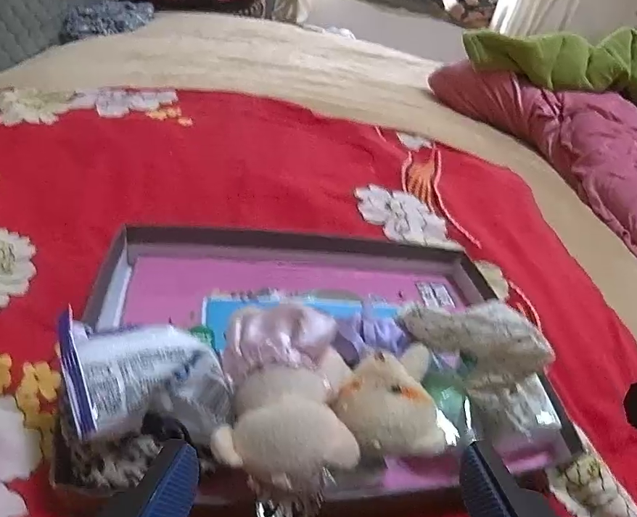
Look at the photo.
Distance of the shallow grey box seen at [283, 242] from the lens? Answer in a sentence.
The picture puts the shallow grey box seen at [283, 242] at a depth of 372 millimetres.
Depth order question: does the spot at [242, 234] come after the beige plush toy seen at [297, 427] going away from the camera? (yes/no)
Yes
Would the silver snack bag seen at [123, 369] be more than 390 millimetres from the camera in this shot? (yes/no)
No
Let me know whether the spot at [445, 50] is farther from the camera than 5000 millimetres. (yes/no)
No
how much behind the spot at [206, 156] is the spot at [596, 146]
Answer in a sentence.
In this image, the spot at [596, 146] is behind the spot at [206, 156] by roughly 320 millimetres.
